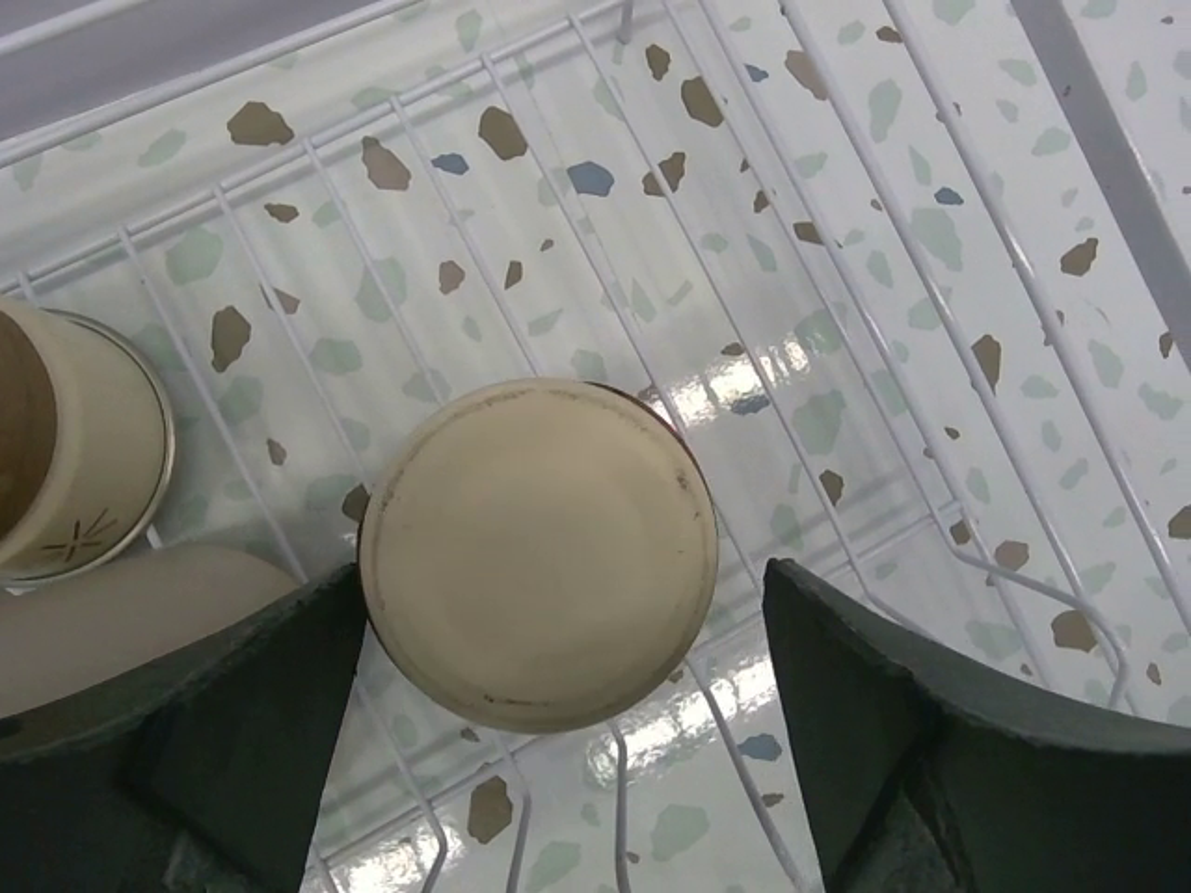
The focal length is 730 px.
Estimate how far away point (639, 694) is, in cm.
13.4
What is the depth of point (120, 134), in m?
0.225
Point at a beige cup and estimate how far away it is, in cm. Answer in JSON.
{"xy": [84, 408], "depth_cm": 16.9}
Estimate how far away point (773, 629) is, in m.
0.141
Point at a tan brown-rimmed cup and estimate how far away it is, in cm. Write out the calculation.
Pixel: (540, 553)
Edges: (360, 556), (717, 556)
Apparent size = 717 - 360 = 357 px
Actual size: about 6.4 cm
Depth = focal length * actual size / apparent size = 730 * 6.4 / 357 = 13.1 cm
